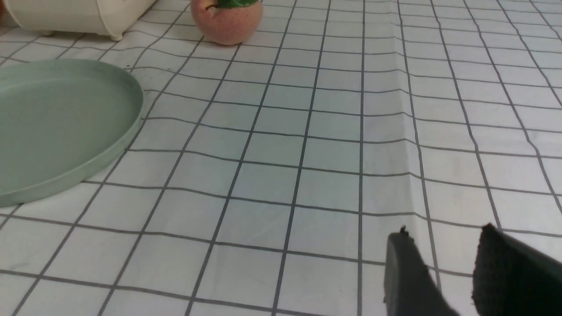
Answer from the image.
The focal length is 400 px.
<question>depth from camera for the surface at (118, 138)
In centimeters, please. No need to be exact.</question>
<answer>33</answer>
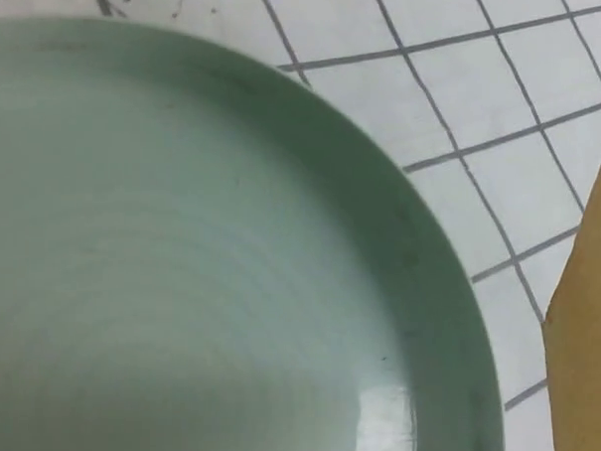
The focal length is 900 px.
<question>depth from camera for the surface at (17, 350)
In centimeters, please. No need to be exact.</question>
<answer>21</answer>
